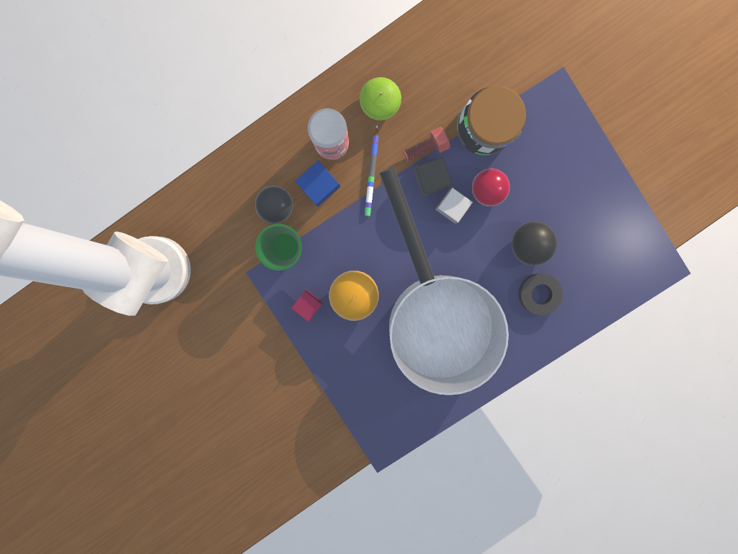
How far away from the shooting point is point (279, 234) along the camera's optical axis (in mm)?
985

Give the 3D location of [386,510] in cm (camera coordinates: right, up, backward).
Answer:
(4.7, -61.7, -168.6)

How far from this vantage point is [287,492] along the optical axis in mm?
1020

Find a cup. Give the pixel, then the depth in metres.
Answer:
[278, 247], 0.992 metres

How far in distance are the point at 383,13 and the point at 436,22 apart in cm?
69.7

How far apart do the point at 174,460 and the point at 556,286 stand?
2.167ft

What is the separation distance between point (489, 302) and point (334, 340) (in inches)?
9.81

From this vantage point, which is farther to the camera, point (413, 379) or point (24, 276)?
point (413, 379)

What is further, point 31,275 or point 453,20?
point 453,20

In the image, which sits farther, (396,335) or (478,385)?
(396,335)

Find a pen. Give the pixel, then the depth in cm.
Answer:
(372,173), 98.2 cm

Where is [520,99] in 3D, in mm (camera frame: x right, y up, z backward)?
(212, 248, -892)

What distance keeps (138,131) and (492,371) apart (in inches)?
45.83

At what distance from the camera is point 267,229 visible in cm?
91.9

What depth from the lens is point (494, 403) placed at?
1674 mm

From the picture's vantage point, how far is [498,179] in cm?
93.9

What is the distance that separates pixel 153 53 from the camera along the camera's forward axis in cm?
162.0

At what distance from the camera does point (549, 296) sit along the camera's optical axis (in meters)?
0.997

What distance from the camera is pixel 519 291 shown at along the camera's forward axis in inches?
39.32
